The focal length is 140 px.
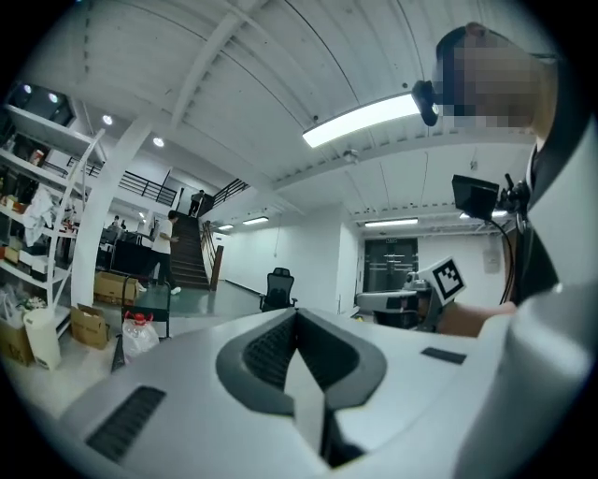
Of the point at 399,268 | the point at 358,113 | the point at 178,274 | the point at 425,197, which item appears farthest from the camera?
the point at 399,268

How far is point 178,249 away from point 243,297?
2757mm

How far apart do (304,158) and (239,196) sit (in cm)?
240.5

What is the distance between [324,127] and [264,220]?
313.9cm

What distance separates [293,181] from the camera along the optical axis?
241.9 cm

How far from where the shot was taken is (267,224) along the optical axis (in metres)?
4.685

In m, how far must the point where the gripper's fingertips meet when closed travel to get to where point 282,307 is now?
2.516

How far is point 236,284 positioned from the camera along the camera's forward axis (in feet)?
16.129

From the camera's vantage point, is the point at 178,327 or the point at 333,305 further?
the point at 333,305

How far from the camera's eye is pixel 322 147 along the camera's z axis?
1.786m

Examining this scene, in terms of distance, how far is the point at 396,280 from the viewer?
4153 mm

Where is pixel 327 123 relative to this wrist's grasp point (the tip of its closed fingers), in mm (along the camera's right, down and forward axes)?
(278, -1118, 965)

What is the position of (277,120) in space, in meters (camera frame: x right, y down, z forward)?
(-0.239, -1.480, 1.441)

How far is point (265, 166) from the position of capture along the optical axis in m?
2.328

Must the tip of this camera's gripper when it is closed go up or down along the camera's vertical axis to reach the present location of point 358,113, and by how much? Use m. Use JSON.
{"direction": "up", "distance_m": 1.121}

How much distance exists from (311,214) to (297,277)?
164.3cm

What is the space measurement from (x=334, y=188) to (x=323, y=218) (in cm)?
85.7

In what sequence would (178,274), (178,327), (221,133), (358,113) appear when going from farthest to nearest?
(178,274), (221,133), (178,327), (358,113)

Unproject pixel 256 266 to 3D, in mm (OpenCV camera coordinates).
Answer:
(-1310, 879, 4509)

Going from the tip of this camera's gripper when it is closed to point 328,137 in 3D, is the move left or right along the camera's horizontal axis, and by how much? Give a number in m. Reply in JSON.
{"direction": "right", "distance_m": 0.311}

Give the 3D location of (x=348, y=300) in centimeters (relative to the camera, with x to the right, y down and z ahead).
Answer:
(133.2, 158.5, 336.6)

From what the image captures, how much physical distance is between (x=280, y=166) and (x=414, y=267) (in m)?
5.019

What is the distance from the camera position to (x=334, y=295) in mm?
2744

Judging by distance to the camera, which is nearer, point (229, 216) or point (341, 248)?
point (341, 248)

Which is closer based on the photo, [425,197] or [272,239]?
[425,197]

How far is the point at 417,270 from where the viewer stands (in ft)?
12.459

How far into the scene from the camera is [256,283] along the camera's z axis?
14.101 ft
